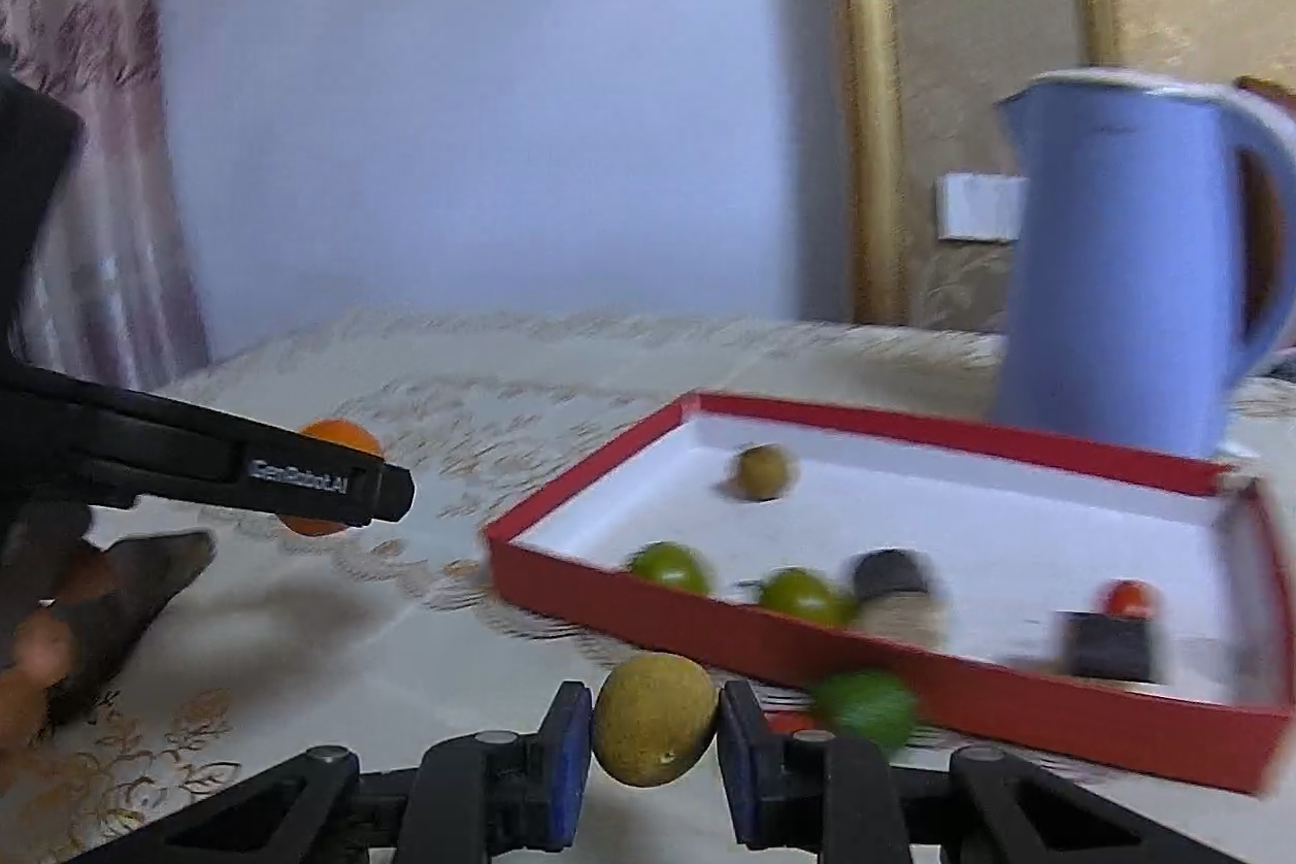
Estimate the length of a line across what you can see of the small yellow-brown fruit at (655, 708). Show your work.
Actual size ≈ 2.4 cm
Edge pixels: (640, 787), (666, 653)
Size in pixels = √((666 - 640)² + (787 - 653)²) = 136 px
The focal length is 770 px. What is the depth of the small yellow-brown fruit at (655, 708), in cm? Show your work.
Distance = focal length · actual size / size in pixels = 770 · 2.4 / 136 = 13.6 cm
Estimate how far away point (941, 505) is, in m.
0.36
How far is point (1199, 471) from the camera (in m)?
0.31
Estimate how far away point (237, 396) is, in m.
0.70
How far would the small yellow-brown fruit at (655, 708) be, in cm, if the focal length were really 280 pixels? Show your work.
Distance = focal length · actual size / size in pixels = 280 · 2.4 / 136 = 4.9 cm
